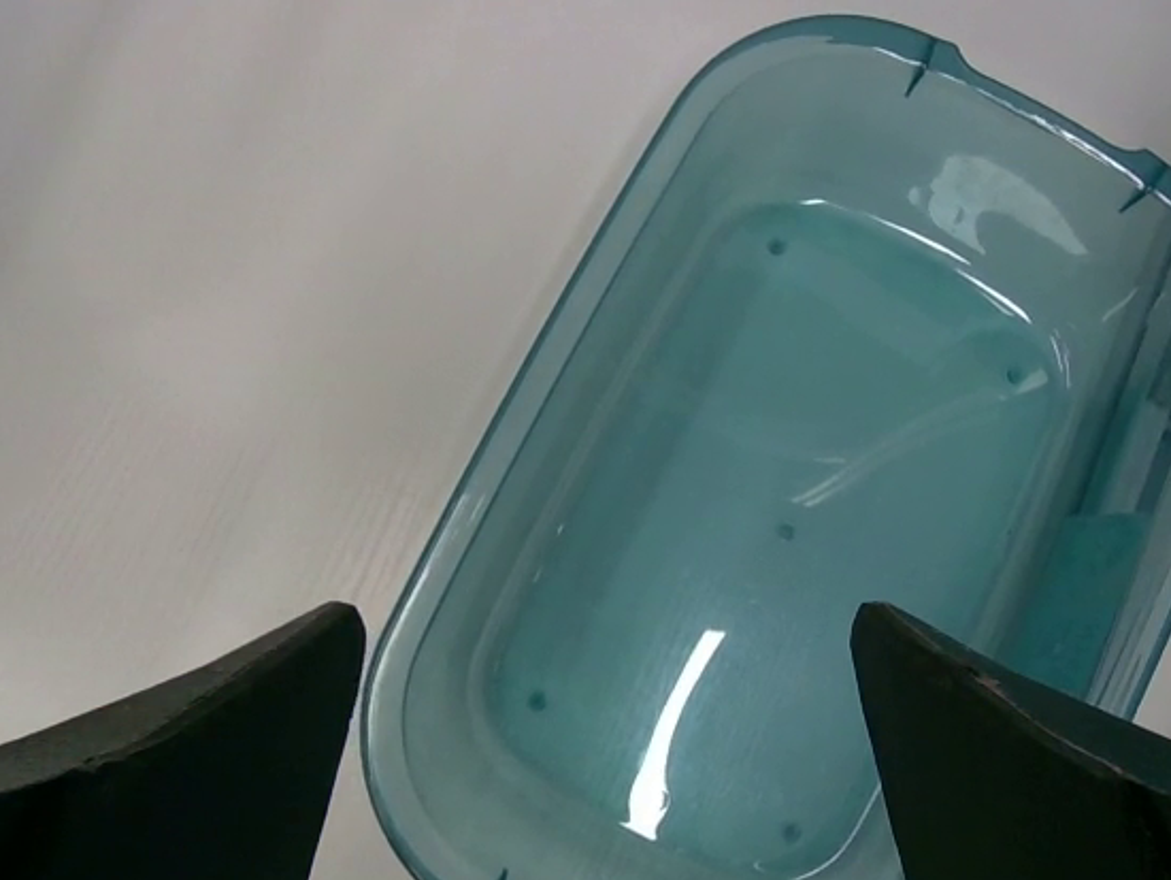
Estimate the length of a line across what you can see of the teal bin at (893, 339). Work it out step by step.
Real size ≈ 25.4 cm
Edge pixels: (517, 381), (1128, 714)
Apparent size = sqrt((1128 - 517)^2 + (714 - 381)^2) = 696 px
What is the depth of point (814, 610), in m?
0.379
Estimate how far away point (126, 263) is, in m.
0.367
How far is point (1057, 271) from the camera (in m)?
0.371
